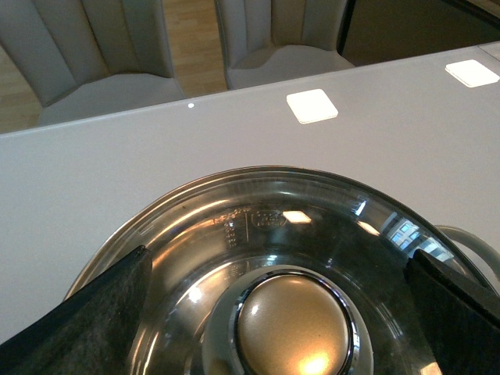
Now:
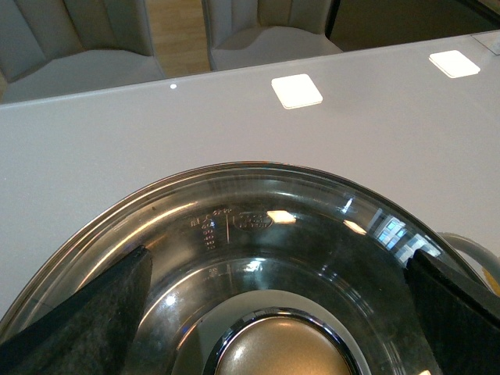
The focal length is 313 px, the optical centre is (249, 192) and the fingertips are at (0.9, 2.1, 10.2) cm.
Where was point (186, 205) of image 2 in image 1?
[206, 206]
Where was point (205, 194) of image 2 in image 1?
[223, 196]
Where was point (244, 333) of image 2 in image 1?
[260, 288]
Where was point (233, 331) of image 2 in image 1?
[250, 289]
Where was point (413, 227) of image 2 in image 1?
[418, 225]
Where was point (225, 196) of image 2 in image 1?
[243, 197]
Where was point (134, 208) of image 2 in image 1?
[158, 213]
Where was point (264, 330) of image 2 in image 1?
[277, 286]
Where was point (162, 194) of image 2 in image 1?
[183, 198]
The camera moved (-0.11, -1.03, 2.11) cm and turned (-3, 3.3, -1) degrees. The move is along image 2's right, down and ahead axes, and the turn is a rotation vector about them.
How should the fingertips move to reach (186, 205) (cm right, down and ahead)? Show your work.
Same point in image 1: (206, 206)
Lens distortion: small
Corrected for the turn = (206, 206) rotated by (3, -3.3, 1) degrees = (187, 189)
Disparity in y = 189 - 205 = -16 px
Pixels from centre = 189 - 192 = -3 px
Depth = (focal length * move down - pixels from centre * move ahead) / disparity = (313 * (-1.03) - (-3) * 2.11) / (-16) = (-322.39 - (-6.33)) / (-16) = -316.06 / (-16) = 19.8 cm
Right of the camera = (x - centre x) * depth / focal length = (186 - 249) * 19.8 / 313 = -4.0 cm
Down from the camera = (y - centre y) * depth / focal length = (205 - 192) * 19.8 / 313 = 0.8 cm
From the fingertips = (right, down, depth) - fingertips = (-4.0, 0.8, 19.8) - (0.9, 2.1, 10.2) = (-4.9, -1.3, 9.6) cm
Between the fingers? no
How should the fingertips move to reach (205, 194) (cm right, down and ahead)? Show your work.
Same point in image 1: (223, 196)
Lens distortion: small
Corrected for the turn = (223, 196) rotated by (3, -3.3, 1) degrees = (205, 179)
Disparity in y = 179 - 194 = -15 px
Pixels from centre = 179 - 192 = -13 px
Depth = (focal length * move down - pixels from centre * move ahead) / disparity = (313 * (-1.03) - (-13) * 2.11) / (-15) = (-322.39 - (-27.43)) / (-15) = -294.96 / (-15) = 19.7 cm
Right of the camera = (x - centre x) * depth / focal length = (205 - 249) * 19.7 / 313 = -2.8 cm
Down from the camera = (y - centre y) * depth / focal length = (194 - 192) * 19.7 / 313 = 0.1 cm
From the fingertips = (right, down, depth) - fingertips = (-2.8, 0.1, 19.7) - (0.9, 2.1, 10.2) = (-3.7, -2.0, 9.5) cm
Between the fingers? no
